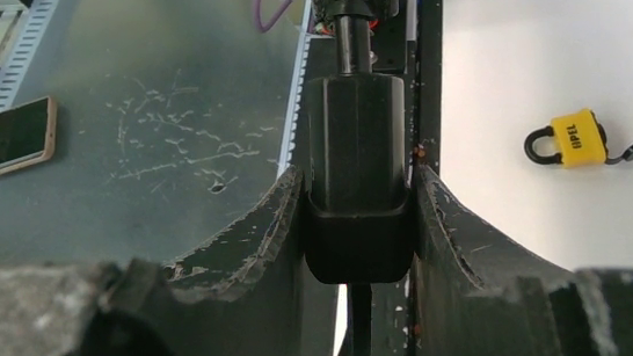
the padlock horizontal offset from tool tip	right by 18.4 centimetres
